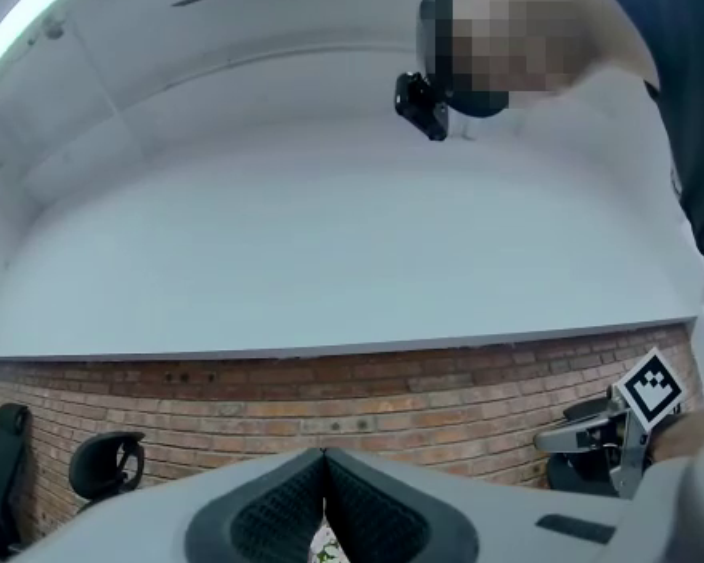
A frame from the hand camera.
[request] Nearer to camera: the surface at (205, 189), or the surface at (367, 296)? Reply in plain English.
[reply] Between the surface at (367, 296) and the surface at (205, 189), the nearer to the camera turns out to be the surface at (367, 296).
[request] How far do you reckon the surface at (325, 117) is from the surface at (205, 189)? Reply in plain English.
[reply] As the crow flies, the surface at (325, 117) to the surface at (205, 189) is 1062 mm.
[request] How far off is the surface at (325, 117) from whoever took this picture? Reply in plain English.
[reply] The surface at (325, 117) is at a depth of 1694 mm.
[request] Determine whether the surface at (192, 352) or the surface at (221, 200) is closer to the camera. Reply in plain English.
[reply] From the camera's viewpoint, the closer of the surface at (192, 352) and the surface at (221, 200) is the surface at (192, 352).
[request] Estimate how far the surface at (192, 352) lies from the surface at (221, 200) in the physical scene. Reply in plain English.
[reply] The surface at (221, 200) and the surface at (192, 352) sit about 789 mm from each other.
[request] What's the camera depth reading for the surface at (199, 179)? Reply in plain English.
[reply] The surface at (199, 179) lies at roughly 1239 mm from the camera.
